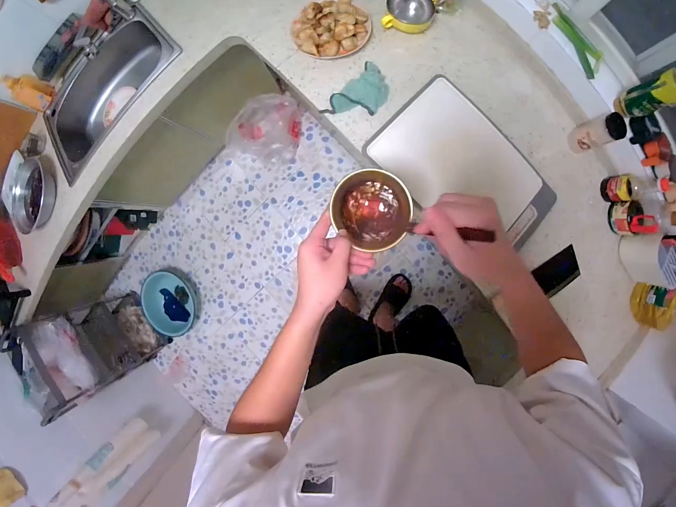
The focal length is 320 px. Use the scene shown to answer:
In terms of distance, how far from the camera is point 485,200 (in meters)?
0.309

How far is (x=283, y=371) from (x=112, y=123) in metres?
0.837

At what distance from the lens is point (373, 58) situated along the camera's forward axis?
0.670m

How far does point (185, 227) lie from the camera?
1529 millimetres

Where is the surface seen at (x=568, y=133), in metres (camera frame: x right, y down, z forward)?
(0.604, -0.300, 0.634)

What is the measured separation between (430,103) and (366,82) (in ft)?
0.518

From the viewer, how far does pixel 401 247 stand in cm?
150.0

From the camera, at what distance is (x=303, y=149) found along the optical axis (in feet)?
4.850

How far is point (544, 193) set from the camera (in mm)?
669

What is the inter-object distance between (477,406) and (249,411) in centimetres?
30.2

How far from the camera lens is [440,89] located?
66.0cm

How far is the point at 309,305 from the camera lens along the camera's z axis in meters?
0.415

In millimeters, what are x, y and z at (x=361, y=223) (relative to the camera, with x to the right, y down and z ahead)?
(36, -45, 487)

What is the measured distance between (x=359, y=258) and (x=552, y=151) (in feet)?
2.017

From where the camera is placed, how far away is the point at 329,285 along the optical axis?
41.5 cm

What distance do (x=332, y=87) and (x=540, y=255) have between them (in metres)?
0.646

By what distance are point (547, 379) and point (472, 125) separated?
57.7 cm

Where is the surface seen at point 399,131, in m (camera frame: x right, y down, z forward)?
(0.140, -0.272, 0.674)
